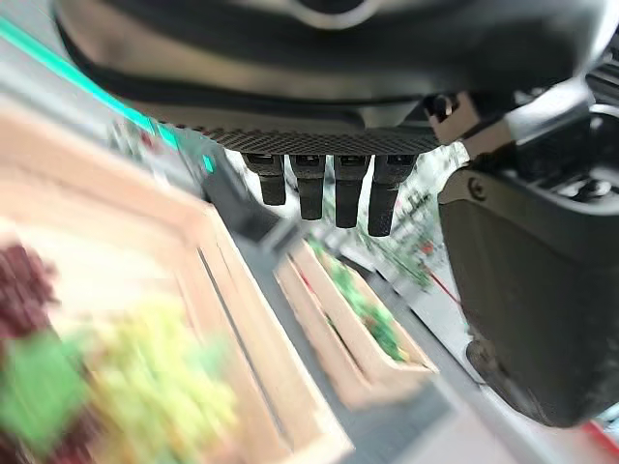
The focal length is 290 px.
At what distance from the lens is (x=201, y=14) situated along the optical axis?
44 mm

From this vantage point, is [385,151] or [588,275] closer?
[588,275]

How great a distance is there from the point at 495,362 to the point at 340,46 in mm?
88

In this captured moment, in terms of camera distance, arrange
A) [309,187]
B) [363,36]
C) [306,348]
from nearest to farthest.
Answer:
[363,36] < [309,187] < [306,348]

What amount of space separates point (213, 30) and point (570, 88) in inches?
2.40

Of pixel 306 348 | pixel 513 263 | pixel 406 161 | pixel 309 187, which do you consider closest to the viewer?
pixel 513 263

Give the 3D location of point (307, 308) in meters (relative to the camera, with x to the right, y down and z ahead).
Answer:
(-0.041, 0.159, 0.699)

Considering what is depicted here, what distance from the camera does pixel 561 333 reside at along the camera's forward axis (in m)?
0.064

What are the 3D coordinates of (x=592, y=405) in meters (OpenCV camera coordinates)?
(0.062, 0.038, 0.068)

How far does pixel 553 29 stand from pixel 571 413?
3.27 inches

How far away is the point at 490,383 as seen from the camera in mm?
103

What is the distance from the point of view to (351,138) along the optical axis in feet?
0.268

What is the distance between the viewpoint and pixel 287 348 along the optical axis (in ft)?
1.251

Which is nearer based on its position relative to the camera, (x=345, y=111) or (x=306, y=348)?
(x=345, y=111)

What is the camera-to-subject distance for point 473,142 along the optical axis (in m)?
0.063

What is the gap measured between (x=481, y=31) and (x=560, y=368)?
72 mm

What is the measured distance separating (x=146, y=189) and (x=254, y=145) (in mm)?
416

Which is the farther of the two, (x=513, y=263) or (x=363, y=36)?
(x=513, y=263)

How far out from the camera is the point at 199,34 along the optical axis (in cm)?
4.3

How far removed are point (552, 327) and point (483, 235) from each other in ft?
0.080

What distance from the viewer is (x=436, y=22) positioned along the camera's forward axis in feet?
0.141

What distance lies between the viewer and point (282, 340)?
0.387 meters

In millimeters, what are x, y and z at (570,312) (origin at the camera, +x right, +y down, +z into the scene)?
(50, 15, 61)
